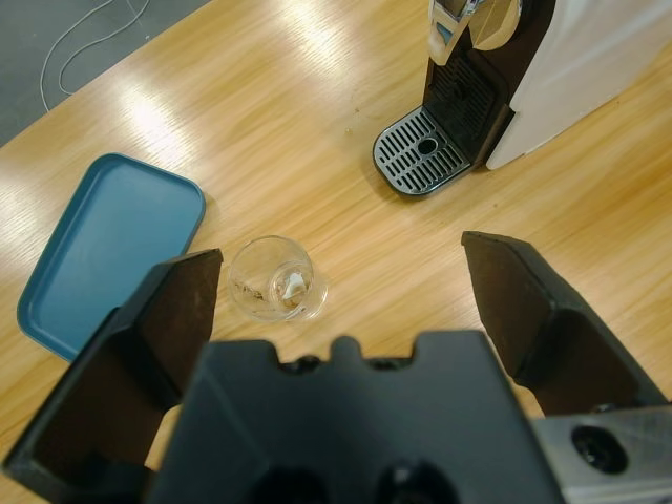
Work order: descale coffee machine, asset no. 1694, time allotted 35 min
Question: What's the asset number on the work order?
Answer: The asset number is 1694.

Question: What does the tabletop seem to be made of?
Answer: Wood, or a wood-look laminate.

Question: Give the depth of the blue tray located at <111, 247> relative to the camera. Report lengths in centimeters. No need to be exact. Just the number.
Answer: 37

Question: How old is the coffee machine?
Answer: Can't tell from the photo.

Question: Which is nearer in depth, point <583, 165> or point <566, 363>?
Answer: point <566, 363>

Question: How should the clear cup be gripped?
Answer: Gently, by its sides, keeping it upright.

